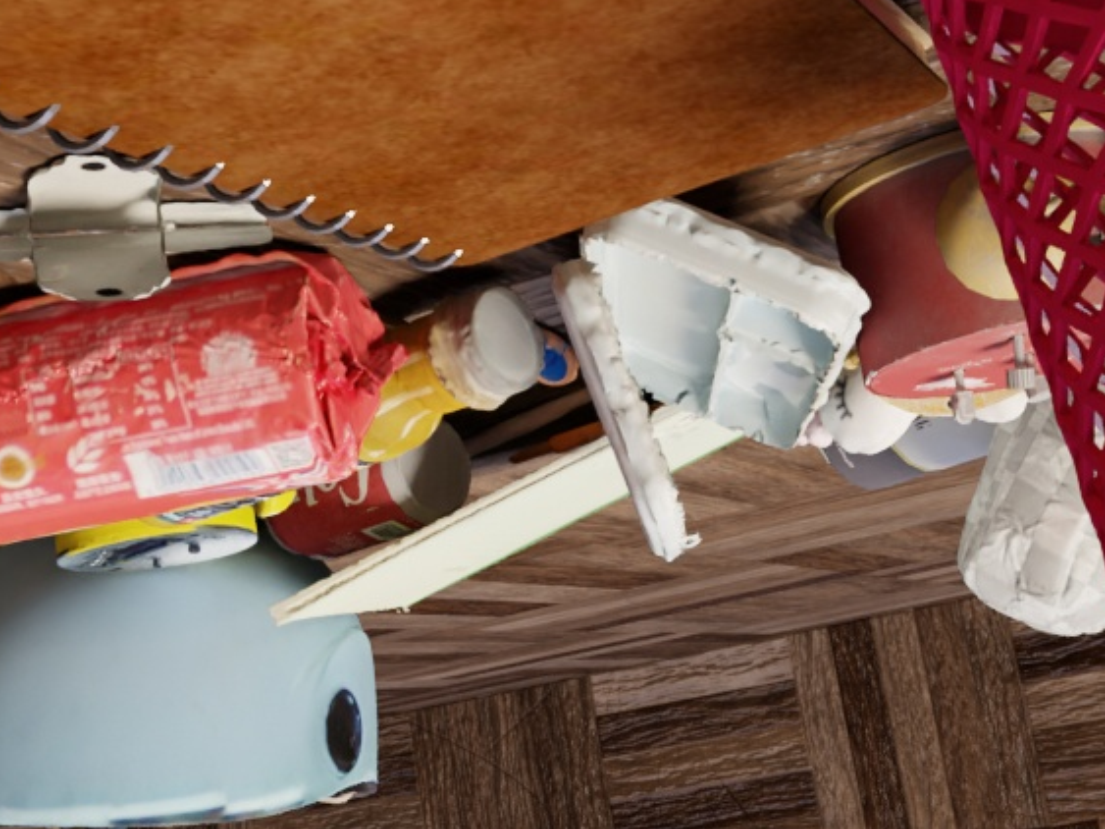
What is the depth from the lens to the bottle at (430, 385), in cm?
66.1
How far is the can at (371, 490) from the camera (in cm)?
83.3
